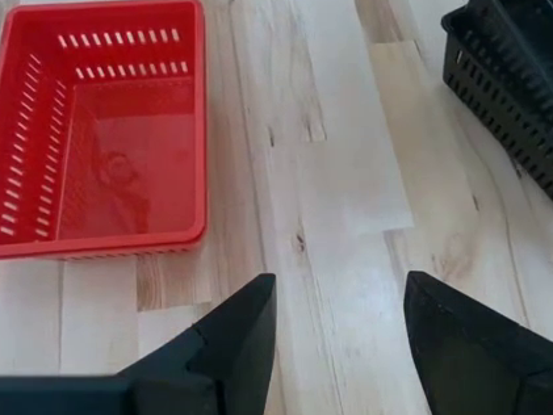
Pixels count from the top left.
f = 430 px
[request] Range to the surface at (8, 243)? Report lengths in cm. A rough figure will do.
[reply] Around 23cm.
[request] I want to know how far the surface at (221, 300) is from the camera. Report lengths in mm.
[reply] Looks like 254mm.
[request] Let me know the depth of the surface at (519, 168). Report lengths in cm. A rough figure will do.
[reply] It's about 28cm away.
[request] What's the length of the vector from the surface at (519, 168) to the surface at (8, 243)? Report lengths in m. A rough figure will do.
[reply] About 0.31m apart.
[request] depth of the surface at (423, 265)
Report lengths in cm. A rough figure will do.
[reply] The depth is 26cm.
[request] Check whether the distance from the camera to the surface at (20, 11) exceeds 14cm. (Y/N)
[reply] Y
